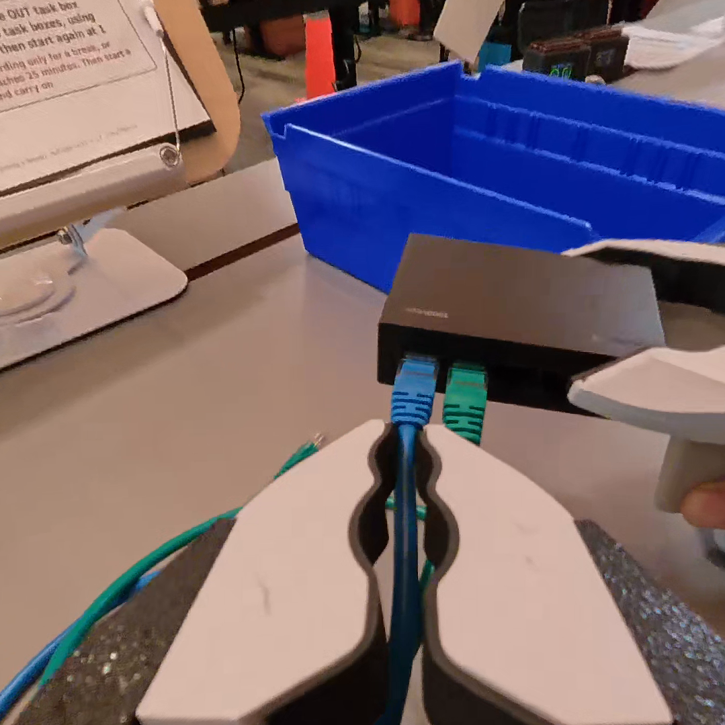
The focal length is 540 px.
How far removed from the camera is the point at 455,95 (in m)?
0.55

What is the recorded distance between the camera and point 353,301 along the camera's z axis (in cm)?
43.2

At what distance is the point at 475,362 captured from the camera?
0.16 metres

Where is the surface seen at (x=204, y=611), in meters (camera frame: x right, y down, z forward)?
(-0.022, 0.035, 0.073)

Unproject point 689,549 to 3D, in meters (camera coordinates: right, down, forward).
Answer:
(0.152, 0.087, 0.226)

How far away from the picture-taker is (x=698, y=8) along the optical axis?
1.22 m

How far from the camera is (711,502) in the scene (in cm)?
15.3

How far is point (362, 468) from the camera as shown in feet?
0.34

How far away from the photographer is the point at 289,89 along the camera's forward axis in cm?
403.9

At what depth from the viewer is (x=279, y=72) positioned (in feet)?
14.46

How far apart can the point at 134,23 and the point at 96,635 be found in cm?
40.8

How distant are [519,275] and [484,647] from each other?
132mm

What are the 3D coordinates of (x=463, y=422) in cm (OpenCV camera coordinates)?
(2.8, 1.8, 14.4)

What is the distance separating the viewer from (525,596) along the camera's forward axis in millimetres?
72
